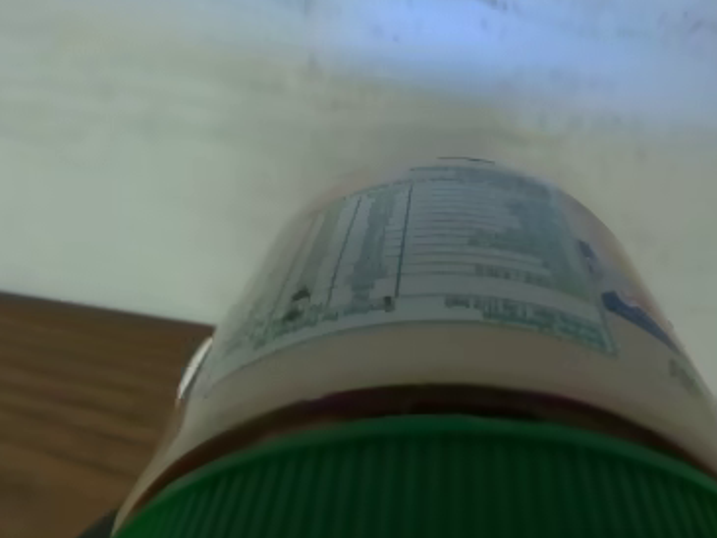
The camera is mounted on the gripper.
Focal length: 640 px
**Give the 3D distance separating the spot at pixel [329, 79] and the white wall near [38, 105].**
About 0.078 m.

**Quick sanity check: the white wall near [38, 105] more than 0.1 m out from the camera?**
Yes.

**Work out how far the spot at pixel [132, 154] is from the camera's viewpoint.**
Depth: 0.180 m.

**From the camera's point of view, is the spot at pixel [79, 430] or the spot at pixel [712, 213] farther away?**
The farther one is the spot at pixel [79, 430].

**Which one's further back, the spot at pixel [329, 79] or the spot at pixel [549, 405]?**
I think the spot at pixel [329, 79].

**So how far is the spot at pixel [712, 213] from the spot at pixel [185, 269]?**
About 0.161 m, straight-line.

**Between the spot at pixel [598, 12] and the spot at pixel [185, 269], how much farther out is the latter?**
Roughly 0.089 m farther from the camera.

**How far apart are the spot at pixel [549, 405] and the spot at pixel [598, 12] in real space, point to point?**
roughly 0.100 m

